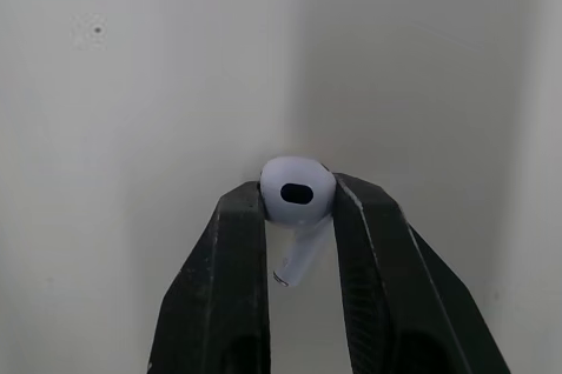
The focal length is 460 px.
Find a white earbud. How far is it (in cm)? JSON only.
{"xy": [298, 188], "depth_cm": 9.2}
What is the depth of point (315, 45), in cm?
9.4
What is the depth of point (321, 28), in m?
0.093
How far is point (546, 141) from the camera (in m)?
0.101
